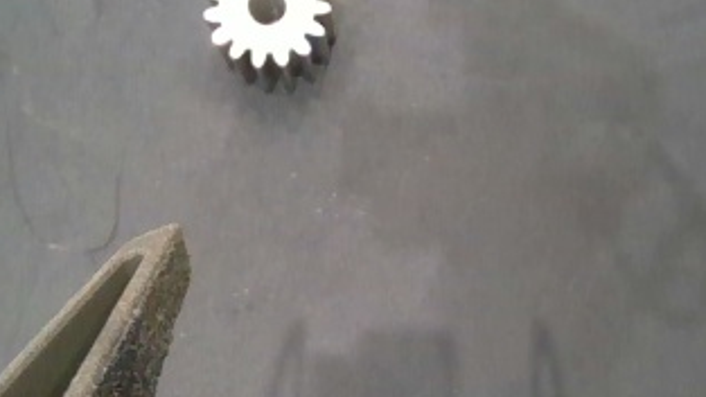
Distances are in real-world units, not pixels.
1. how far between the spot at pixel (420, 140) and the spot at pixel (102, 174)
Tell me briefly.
About 137 mm, straight-line.
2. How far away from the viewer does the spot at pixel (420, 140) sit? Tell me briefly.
Maybe 321 mm.
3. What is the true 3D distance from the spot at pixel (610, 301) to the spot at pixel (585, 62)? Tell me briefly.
It comes to 105 mm.
